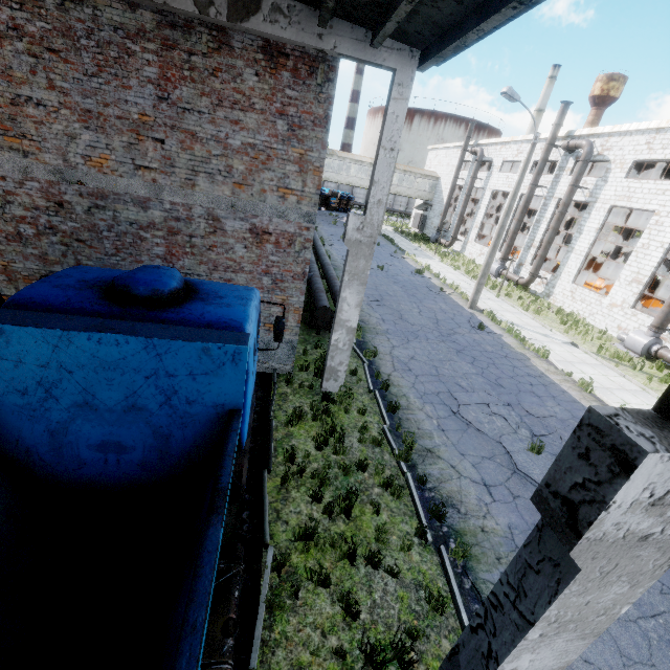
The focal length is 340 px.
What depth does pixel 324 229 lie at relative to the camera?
35562mm

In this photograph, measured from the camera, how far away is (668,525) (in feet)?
5.33

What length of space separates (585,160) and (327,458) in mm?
25860

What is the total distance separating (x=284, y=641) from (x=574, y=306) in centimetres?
2558

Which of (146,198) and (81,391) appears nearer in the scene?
(81,391)

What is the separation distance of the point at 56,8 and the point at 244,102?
3392mm

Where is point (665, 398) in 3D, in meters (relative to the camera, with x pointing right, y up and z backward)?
(1.60, -0.31, -1.62)

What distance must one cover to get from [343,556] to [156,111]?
912 centimetres

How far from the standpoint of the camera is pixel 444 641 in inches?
188

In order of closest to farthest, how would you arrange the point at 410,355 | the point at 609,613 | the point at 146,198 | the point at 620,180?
1. the point at 609,613
2. the point at 146,198
3. the point at 410,355
4. the point at 620,180

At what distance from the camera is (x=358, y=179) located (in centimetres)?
4303

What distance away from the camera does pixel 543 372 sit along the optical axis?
1355 centimetres

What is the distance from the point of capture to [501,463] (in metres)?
8.30

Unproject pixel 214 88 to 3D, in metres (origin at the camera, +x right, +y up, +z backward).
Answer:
(-2.45, 4.99, -6.78)

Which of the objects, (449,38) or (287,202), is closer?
(449,38)

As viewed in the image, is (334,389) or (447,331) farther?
(447,331)

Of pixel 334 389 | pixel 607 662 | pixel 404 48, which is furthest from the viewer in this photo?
pixel 334 389

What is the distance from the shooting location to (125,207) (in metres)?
7.53

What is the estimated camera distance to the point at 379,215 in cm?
760

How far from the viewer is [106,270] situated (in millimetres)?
5039

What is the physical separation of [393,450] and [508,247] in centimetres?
2607

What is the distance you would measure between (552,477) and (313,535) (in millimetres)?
4960

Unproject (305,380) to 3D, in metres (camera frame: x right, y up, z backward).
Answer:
(-0.89, -1.35, -9.96)
